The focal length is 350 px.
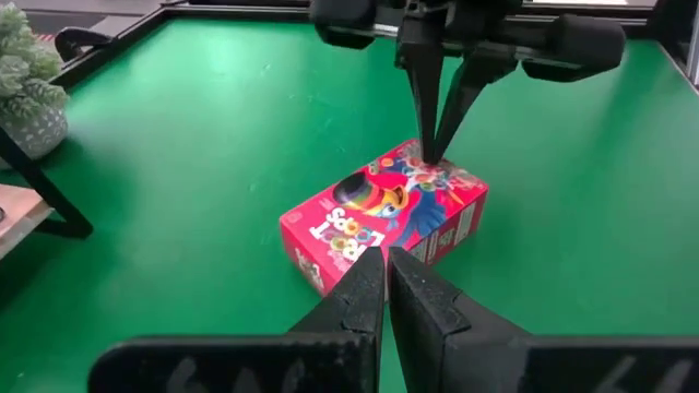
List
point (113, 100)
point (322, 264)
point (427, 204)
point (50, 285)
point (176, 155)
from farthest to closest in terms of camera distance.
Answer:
1. point (113, 100)
2. point (176, 155)
3. point (50, 285)
4. point (427, 204)
5. point (322, 264)

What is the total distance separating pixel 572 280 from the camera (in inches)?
9.19

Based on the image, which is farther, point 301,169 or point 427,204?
point 301,169

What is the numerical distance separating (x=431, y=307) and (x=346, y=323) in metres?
0.017

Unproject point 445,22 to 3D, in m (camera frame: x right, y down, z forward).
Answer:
(0.058, -0.111, 0.220)

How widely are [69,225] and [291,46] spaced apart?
1.158ft

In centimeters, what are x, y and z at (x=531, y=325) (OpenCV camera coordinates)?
(10.9, 7.6, 21.3)

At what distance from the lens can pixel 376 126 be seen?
0.360 m

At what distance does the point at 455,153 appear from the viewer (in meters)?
0.326

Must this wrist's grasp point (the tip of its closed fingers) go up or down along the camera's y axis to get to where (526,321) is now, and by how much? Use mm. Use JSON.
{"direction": "down", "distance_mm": 55}

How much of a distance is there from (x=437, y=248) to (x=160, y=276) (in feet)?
0.631

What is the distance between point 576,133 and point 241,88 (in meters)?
0.363

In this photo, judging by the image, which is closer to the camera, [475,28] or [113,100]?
[475,28]

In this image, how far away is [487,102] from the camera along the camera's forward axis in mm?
381

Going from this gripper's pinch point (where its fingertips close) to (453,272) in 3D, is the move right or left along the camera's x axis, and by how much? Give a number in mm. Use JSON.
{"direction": "right", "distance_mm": 59}

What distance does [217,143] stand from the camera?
0.349 metres

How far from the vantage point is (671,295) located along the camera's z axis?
0.733 feet

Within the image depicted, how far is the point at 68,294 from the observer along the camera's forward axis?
0.239m

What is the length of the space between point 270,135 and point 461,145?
0.187 metres

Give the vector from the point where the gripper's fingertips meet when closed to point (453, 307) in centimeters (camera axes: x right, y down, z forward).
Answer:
(0.9, 0.1, -4.2)

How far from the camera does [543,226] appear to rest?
265mm

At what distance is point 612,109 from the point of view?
36.4 cm

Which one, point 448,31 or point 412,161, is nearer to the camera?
point 448,31

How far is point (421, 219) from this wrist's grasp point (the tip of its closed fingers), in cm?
11.1

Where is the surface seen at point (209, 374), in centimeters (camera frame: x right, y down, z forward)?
(-1.5, 1.8, 3.6)

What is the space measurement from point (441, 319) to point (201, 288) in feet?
0.707

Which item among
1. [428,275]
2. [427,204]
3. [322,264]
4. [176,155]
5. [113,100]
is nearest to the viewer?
[428,275]
